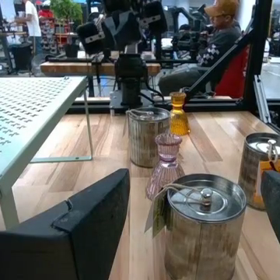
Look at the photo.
Q1. Give the depth of the silver holder located at (204, 214) relative to the camera. (in centimeters) Answer in a sentence.
A1. The range from the camera to the silver holder located at (204, 214) is 22.7cm.

Q2. Estimate the distance between the camera and the spot at (121, 192). (in centimeters) Answer in a sentence.
A2. In camera coordinates, the spot at (121, 192) has a depth of 9.4cm.

Q3. How far apart, point to point, are the silver holder located at (204, 214) and the spot at (109, 243) (centimeters)? Answer in a sentence.
A3. In the real scene, the silver holder located at (204, 214) and the spot at (109, 243) are separated by 16.2cm, point to point.

Q4. Distance, the spot at (172, 228) to the spot at (166, 194) (centimeters)? Answer in a sentence.
A4. The vector from the spot at (172, 228) to the spot at (166, 194) has a length of 3.3cm.

Q5. Give the depth of the spot at (80, 68) relative to the camera. (in centimeters) Answer in a sentence.
A5. The spot at (80, 68) lies at roughly 168.1cm from the camera.

Q6. Compute the depth of the spot at (172, 228) in camera coordinates. (in centimeters) Answer in a sentence.
A6. The distance from the camera to the spot at (172, 228) comes out to 24.7cm.

Q7. Estimate the extra distance from the camera to the spot at (276, 140) compared with the spot at (166, 194). (in centimeters) Answer in a sentence.
A7. The depth gap between the spot at (166, 194) and the farther spot at (276, 140) is 9.7cm.

Q8. Give me the depth of the spot at (109, 243). (in centimeters) Answer in a sentence.
A8. In camera coordinates, the spot at (109, 243) has a depth of 8.5cm.

